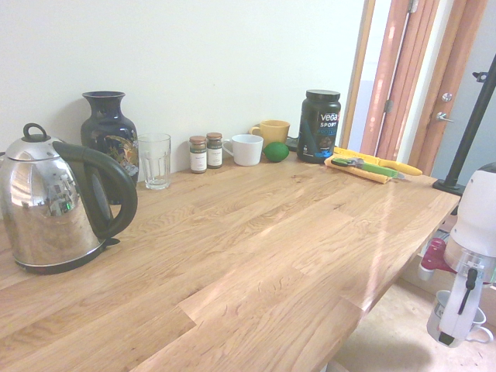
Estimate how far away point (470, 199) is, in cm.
43.8
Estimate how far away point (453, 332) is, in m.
0.44
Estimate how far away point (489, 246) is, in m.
0.43
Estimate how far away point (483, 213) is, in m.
0.42
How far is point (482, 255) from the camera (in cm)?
44.2
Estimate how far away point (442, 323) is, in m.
0.45
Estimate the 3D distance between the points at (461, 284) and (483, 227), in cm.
9.5
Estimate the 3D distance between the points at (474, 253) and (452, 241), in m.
0.04
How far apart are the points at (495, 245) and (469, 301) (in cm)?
8.8
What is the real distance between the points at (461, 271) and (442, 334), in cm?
16.2
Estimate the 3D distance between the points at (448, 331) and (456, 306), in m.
0.04
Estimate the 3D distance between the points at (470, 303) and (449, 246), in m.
0.09
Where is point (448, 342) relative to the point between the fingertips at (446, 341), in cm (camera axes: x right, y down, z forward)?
-0.3, -0.5, -1.2
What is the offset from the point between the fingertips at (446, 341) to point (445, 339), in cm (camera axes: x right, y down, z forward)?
-0.8, -0.8, -1.0
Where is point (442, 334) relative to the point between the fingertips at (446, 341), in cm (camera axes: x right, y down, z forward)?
-1.4, -1.9, -1.2
